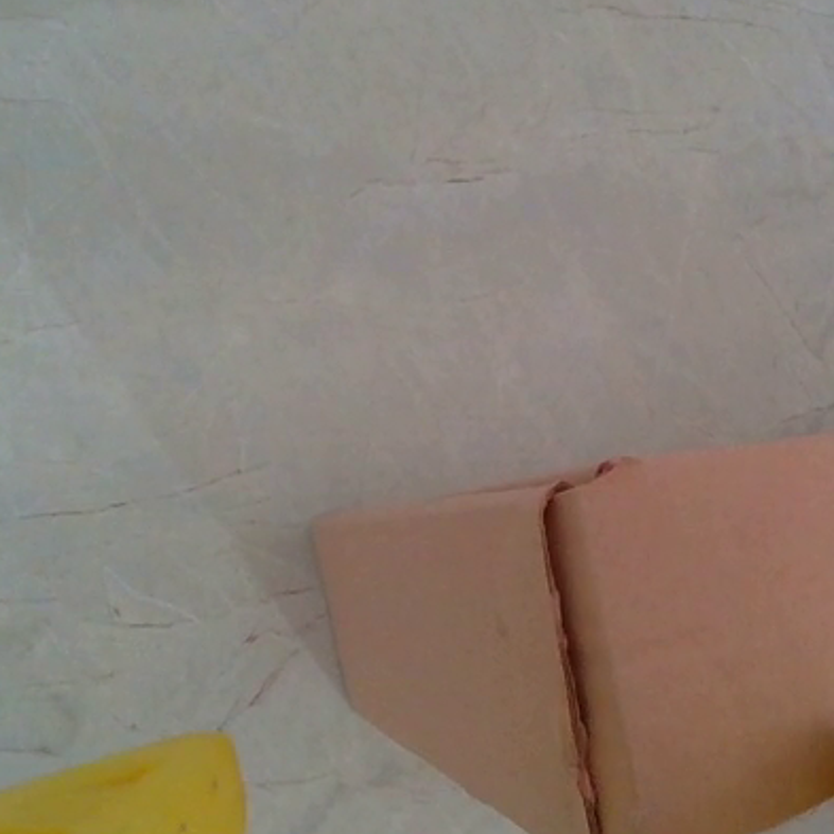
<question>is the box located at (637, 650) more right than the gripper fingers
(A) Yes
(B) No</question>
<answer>(A)</answer>
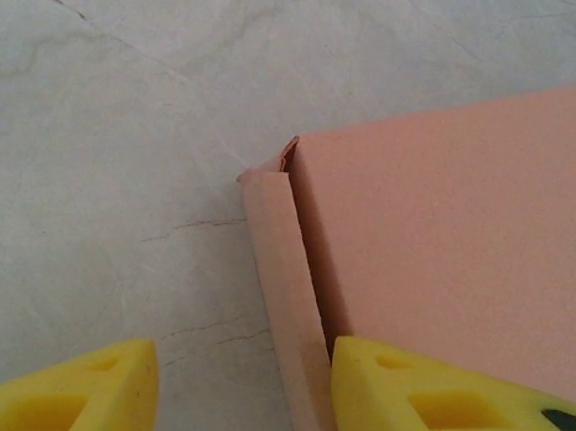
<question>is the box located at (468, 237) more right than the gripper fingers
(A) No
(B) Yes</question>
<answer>(B)</answer>
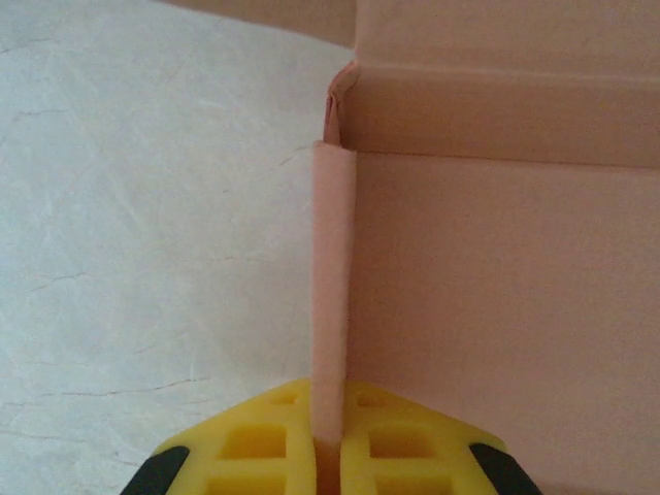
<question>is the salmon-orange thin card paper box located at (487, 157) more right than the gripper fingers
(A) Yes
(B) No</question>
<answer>(A)</answer>
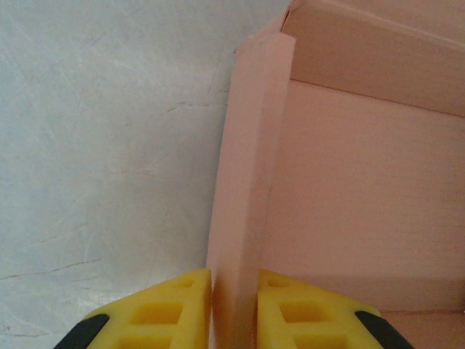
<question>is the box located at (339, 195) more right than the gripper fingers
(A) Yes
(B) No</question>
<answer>(A)</answer>
